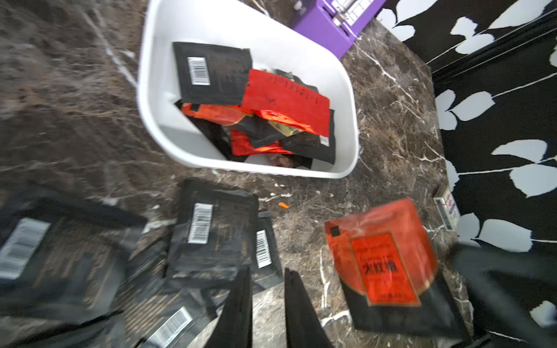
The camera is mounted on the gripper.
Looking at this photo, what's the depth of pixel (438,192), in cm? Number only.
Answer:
49.1
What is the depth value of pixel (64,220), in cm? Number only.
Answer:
15.0
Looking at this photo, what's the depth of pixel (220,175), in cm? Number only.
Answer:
22.5
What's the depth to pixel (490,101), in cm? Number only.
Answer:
56.5
